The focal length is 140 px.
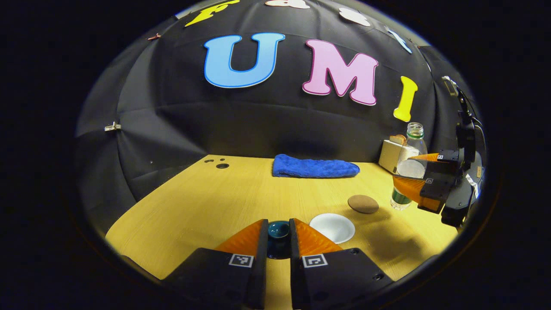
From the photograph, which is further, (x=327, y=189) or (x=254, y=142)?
(x=254, y=142)

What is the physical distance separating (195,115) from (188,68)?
0.841 ft

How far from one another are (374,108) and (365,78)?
15.8 cm

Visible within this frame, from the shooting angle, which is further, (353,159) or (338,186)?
(353,159)

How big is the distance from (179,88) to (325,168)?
745 mm

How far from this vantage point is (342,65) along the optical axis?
378mm

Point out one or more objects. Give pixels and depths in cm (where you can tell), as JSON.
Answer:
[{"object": "teacup lid", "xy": [278, 229], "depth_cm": 12.0}, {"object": "bottle", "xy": [409, 165]}, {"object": "table", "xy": [193, 202], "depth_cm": 28.7}]

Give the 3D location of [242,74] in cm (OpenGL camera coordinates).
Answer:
(-12.5, 36.6, -41.5)

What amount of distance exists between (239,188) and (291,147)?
0.31m

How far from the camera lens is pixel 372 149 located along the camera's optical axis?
56.6 centimetres

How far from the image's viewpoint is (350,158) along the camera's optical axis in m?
0.60

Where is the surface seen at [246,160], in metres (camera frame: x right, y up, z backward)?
(-0.131, -0.003, -0.605)

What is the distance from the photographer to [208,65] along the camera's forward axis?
378mm

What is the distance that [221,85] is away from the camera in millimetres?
432

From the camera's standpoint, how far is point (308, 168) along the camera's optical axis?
50.6cm

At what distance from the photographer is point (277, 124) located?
0.53 meters

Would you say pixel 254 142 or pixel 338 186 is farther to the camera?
pixel 254 142

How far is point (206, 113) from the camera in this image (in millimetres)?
504
